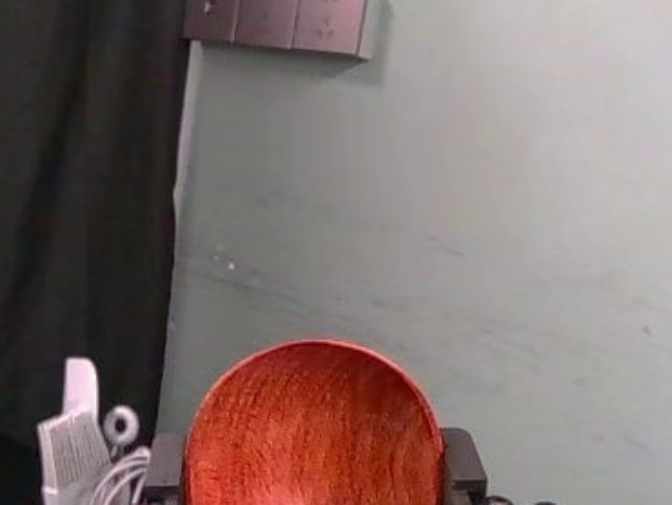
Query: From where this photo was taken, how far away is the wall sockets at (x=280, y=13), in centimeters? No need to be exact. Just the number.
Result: 83
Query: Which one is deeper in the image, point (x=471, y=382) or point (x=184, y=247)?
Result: point (x=184, y=247)
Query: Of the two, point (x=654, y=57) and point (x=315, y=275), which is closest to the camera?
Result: point (x=654, y=57)
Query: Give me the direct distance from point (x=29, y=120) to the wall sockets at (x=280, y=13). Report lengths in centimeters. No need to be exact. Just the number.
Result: 33
